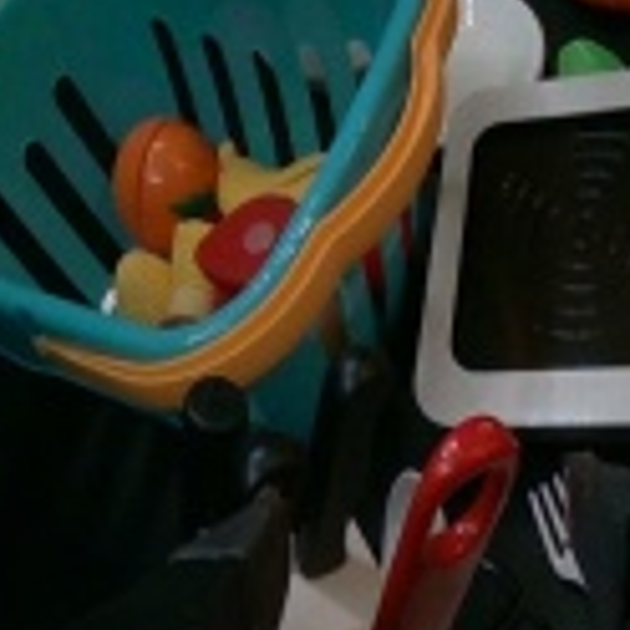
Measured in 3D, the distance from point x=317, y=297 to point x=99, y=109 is 24.6 centimeters.
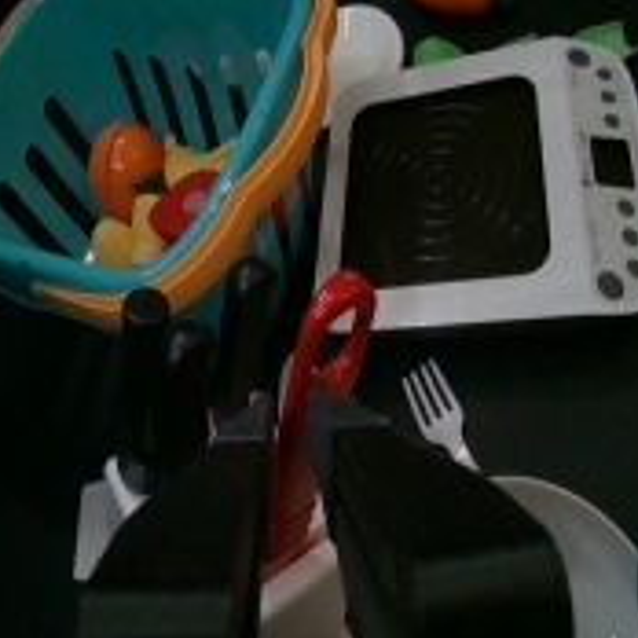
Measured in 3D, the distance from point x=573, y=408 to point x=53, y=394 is 34.6 centimeters.
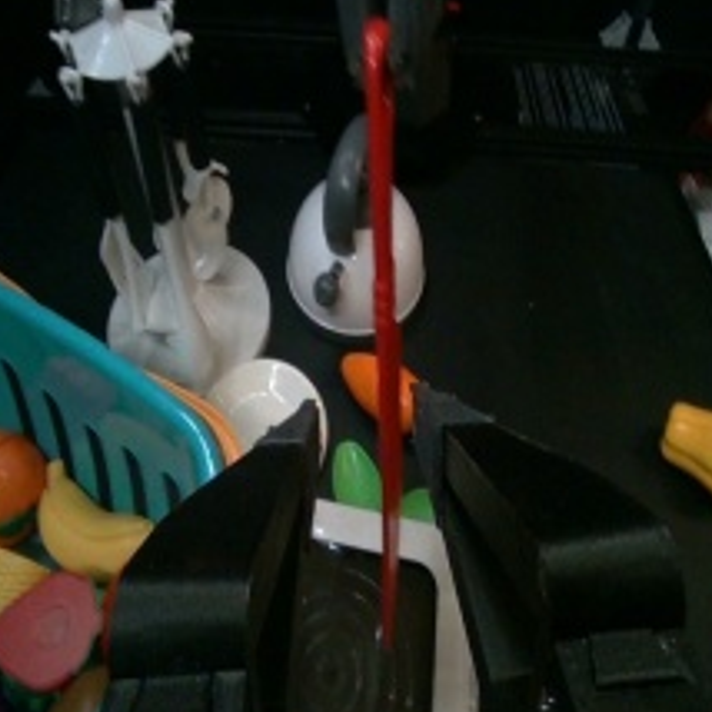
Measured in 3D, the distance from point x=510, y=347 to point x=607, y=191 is 22.2 centimeters.
